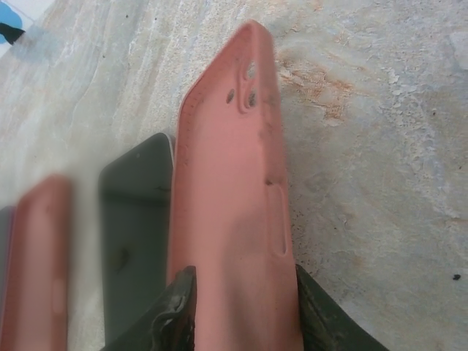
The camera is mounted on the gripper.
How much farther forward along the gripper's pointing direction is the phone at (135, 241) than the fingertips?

around 0.060 metres

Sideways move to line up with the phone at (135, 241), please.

0.061 metres to the left

